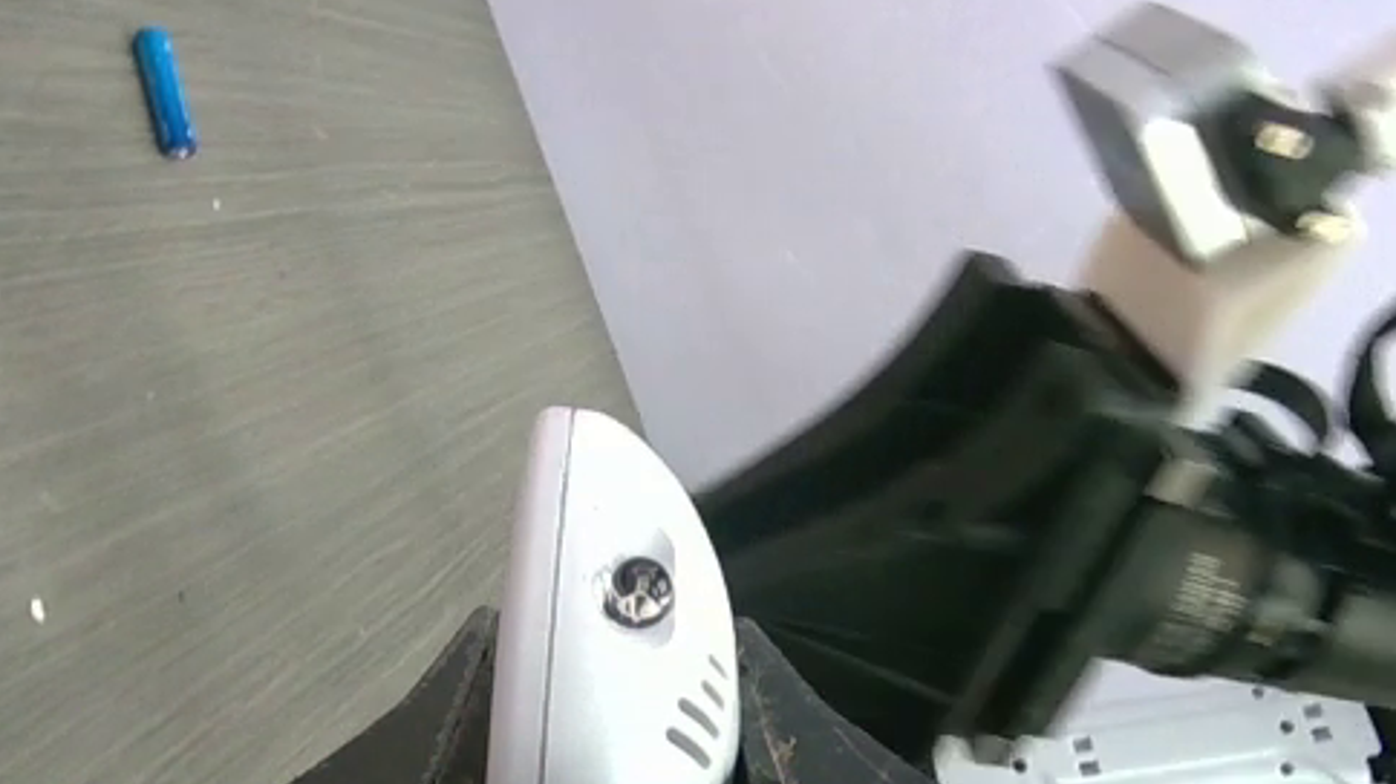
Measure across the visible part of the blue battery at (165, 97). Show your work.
Actual size ≈ 4.5 cm
Endpoints: (148, 27), (180, 156)
Apparent size = √((180 - 148)² + (156 - 27)²) = 133 px
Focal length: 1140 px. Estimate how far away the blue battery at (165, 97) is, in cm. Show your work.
Distance from the camera = focal length · actual size / apparent size = 1140 · 4.5 / 133 = 38.6 cm
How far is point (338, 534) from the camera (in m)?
0.400
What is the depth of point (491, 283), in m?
0.592
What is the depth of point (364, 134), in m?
0.507
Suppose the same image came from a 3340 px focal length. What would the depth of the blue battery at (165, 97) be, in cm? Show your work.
Distance from the camera = focal length · actual size / apparent size = 3340 · 4.5 / 133 = 113.0 cm
